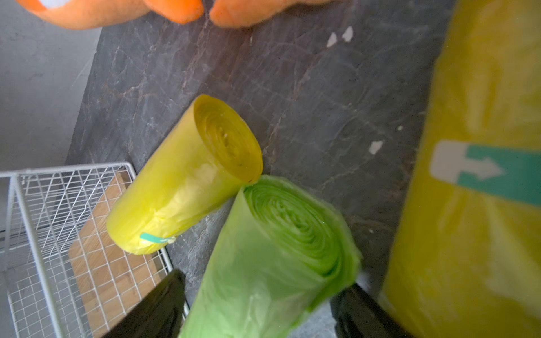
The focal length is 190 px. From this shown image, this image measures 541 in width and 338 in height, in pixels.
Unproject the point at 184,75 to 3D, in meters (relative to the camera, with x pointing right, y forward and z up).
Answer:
(-0.060, 0.151, 0.069)

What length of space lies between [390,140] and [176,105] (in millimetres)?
154

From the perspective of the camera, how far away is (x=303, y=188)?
0.110 metres

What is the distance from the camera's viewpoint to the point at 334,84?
3.77 inches

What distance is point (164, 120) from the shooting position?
170mm

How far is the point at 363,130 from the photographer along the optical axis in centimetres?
9.1

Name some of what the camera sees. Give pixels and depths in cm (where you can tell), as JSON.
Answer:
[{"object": "lime-green roll", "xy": [278, 248]}, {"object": "crumpled yellow roll", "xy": [474, 175], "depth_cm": 4.6}]

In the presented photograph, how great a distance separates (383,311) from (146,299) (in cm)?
8.4

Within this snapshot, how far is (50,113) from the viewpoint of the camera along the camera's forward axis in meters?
0.270

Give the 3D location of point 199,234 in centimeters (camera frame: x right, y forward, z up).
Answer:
(-5.3, 16.3, -5.2)

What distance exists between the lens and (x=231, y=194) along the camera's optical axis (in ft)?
0.333

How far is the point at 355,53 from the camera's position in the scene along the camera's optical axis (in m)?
0.089

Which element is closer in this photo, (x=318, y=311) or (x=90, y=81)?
(x=318, y=311)

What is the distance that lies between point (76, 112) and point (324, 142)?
364mm

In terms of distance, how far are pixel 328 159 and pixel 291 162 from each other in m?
0.021

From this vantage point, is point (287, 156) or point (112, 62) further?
point (112, 62)

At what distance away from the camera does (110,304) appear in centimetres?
26.2

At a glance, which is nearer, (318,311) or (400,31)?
(400,31)
